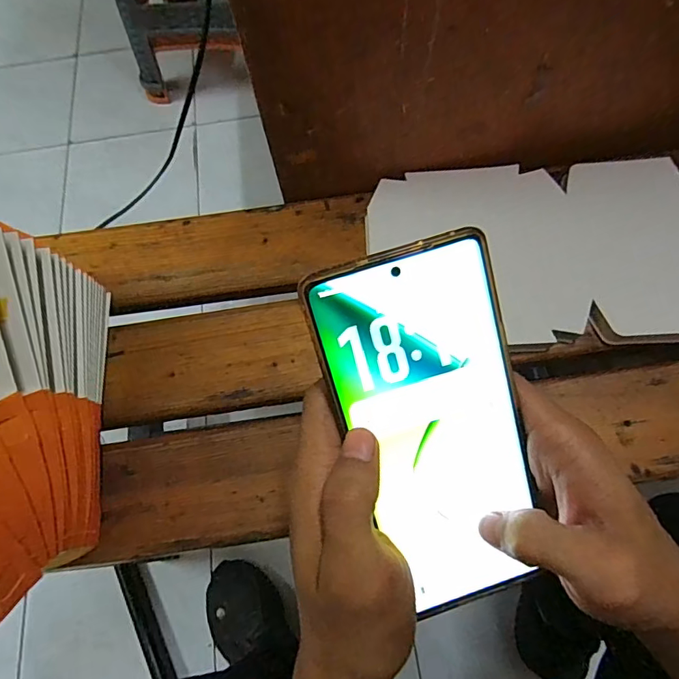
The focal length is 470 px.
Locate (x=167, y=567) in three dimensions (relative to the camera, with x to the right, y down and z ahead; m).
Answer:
(-0.278, 0.368, 0.762)

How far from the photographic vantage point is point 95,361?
39.6 cm

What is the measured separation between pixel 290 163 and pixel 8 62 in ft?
4.568

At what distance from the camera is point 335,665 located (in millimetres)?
173

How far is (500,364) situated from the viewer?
0.643 feet

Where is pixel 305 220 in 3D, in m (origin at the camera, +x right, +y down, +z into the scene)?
(-0.032, -0.114, 0.457)

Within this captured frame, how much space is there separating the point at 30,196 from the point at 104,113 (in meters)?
0.327

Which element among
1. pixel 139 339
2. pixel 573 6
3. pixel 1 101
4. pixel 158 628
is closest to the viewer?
pixel 573 6

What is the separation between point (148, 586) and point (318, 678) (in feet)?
2.247

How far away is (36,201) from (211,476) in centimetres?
97.2

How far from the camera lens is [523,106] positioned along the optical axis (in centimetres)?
39.9

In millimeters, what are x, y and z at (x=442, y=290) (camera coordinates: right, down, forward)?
(40, -19, 186)

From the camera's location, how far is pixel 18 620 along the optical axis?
743mm

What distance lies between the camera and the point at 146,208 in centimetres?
99.6

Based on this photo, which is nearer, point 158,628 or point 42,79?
point 158,628

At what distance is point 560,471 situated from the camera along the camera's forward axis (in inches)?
7.47

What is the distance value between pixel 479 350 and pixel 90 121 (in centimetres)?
135.3

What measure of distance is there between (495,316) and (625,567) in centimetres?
10.0

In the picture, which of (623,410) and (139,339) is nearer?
(623,410)

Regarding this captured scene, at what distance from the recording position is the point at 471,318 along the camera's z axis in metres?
0.191

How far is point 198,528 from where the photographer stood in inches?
13.99

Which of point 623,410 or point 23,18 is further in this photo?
point 23,18

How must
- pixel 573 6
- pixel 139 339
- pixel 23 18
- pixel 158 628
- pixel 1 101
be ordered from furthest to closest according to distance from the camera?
pixel 23 18
pixel 1 101
pixel 158 628
pixel 139 339
pixel 573 6
